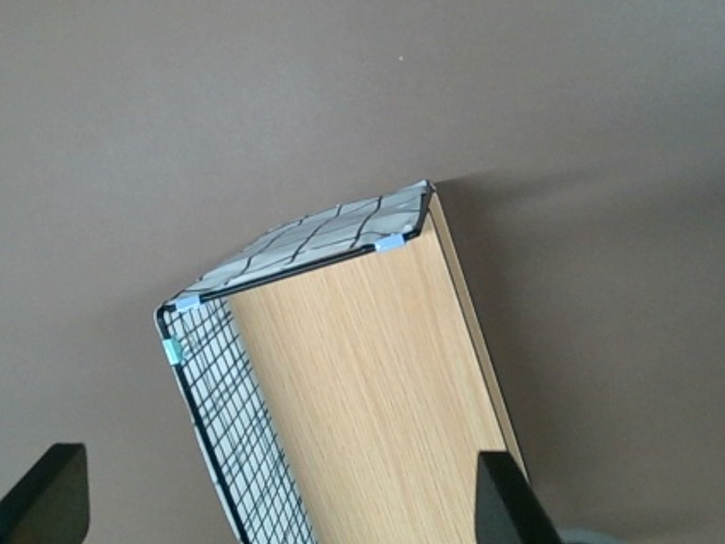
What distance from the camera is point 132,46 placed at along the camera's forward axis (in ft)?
1.891

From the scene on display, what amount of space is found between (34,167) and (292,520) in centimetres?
40.0

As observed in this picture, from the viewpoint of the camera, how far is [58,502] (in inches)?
5.12

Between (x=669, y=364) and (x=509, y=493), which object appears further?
(x=669, y=364)

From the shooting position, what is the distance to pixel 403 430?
49.4 cm

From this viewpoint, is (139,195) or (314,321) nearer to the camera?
(314,321)

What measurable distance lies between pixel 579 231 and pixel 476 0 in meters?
0.209

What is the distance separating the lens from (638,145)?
1.792 ft

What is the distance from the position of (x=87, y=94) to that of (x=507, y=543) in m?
0.586

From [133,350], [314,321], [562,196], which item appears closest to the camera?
[314,321]

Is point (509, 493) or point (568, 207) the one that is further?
point (568, 207)

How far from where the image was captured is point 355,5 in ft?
1.797

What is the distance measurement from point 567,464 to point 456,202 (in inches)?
10.10

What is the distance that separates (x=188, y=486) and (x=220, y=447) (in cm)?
27.3

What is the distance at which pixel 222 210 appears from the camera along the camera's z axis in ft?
1.964

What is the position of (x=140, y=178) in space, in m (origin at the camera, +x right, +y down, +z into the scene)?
(-0.206, -0.087, 0.600)

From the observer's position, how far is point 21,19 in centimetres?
58.4

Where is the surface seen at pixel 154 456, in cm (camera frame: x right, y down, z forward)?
(-20.9, 18.4, 66.0)

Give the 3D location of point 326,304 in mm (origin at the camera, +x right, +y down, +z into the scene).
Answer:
(-26, 23, 476)

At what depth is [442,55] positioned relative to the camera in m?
0.548

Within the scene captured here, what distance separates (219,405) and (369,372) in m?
0.110

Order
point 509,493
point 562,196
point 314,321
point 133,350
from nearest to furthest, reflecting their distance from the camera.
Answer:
point 509,493 → point 314,321 → point 562,196 → point 133,350

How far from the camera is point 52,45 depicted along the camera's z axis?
58.5cm
